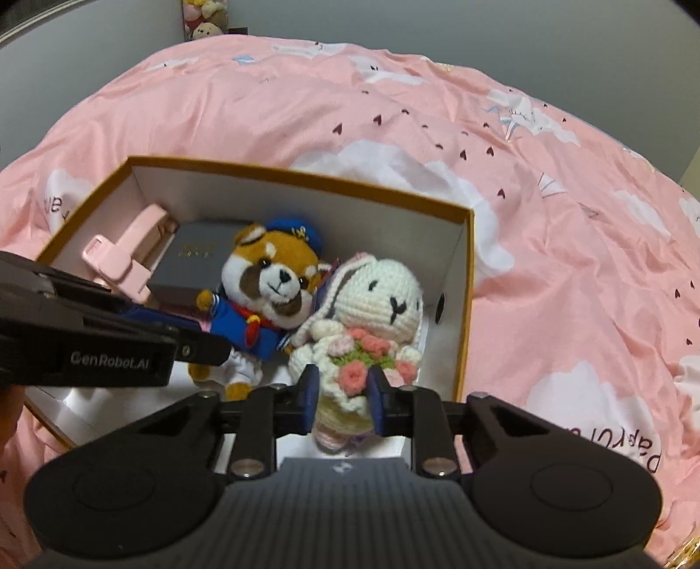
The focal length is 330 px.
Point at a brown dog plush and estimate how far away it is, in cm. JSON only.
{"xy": [273, 273], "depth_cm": 20.2}
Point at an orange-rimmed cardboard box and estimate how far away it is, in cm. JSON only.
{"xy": [421, 232], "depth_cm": 21.3}
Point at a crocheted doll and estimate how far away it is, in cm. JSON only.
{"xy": [368, 318], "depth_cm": 19.1}
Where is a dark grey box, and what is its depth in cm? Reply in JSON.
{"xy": [190, 265], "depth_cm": 23.1}
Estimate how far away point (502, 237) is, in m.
0.283
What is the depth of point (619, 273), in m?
0.296
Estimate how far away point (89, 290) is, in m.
0.137
